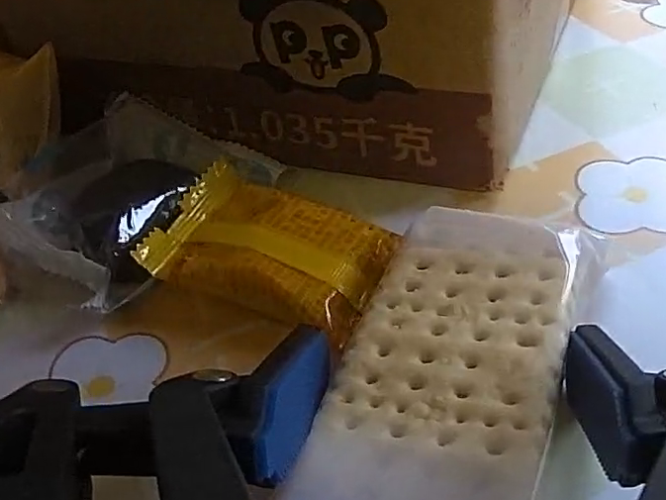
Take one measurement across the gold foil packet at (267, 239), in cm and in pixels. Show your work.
Actual size ≈ 3.3 cm
Edges: (240, 304), (288, 193)
Size in pixels = √((288 - 240)² + (304 - 193)²) = 121 px
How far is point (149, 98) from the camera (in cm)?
24.6
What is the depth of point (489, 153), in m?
0.218
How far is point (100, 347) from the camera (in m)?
0.185
